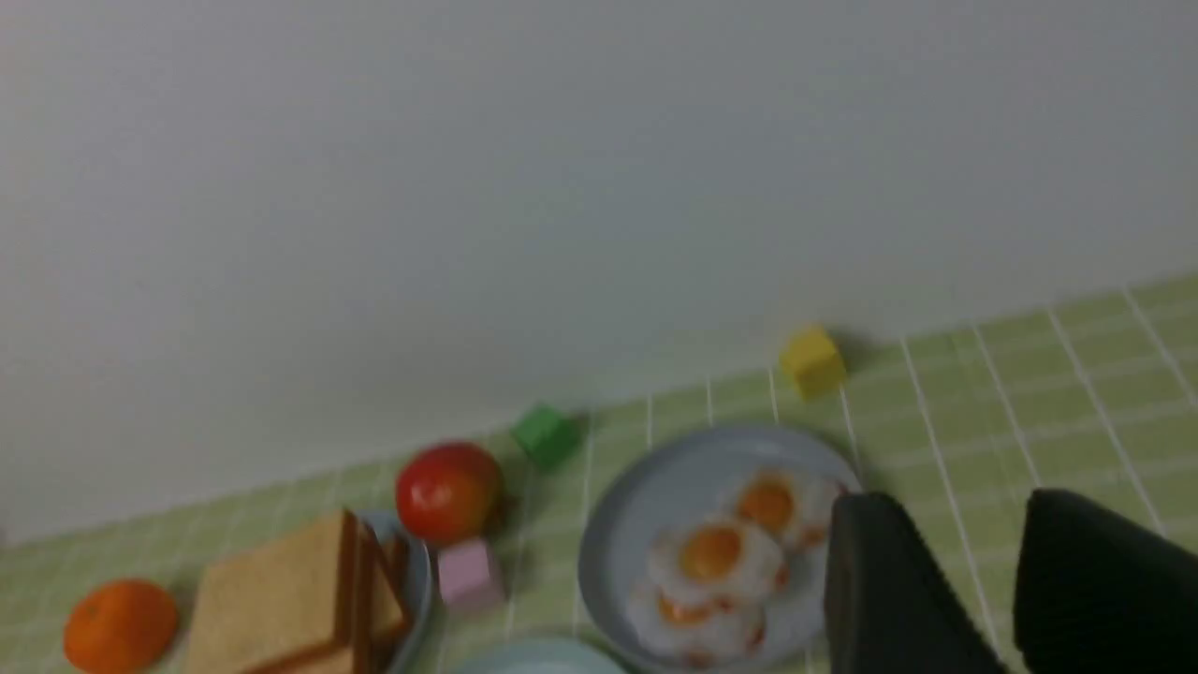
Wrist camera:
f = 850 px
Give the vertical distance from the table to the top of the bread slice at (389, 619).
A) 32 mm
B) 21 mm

A

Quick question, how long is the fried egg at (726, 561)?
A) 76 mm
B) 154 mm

A

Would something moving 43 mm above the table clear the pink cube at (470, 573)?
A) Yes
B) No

A

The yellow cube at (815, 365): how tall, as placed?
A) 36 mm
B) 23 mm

B

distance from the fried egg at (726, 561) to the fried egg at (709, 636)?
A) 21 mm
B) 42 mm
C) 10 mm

B

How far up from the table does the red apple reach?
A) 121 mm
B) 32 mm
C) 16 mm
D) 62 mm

D

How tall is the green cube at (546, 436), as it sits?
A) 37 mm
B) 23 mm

B

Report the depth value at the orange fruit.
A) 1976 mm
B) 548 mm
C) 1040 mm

B

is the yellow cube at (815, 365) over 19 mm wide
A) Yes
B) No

A

